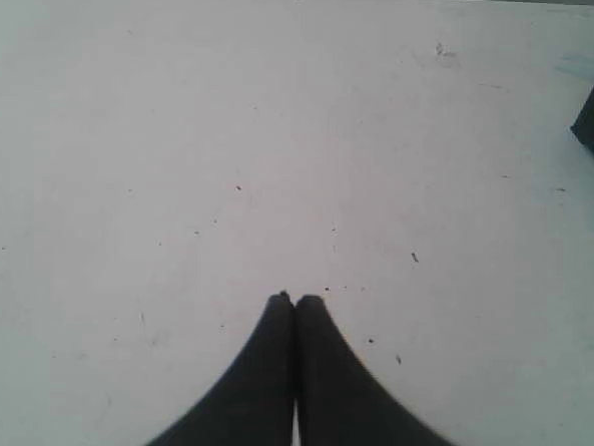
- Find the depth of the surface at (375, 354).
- 25.5 cm
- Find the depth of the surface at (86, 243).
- 29.9 cm
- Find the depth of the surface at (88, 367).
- 24.0 cm
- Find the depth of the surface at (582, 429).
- 23.4 cm
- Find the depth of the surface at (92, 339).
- 25.1 cm
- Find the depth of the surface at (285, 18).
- 59.8 cm
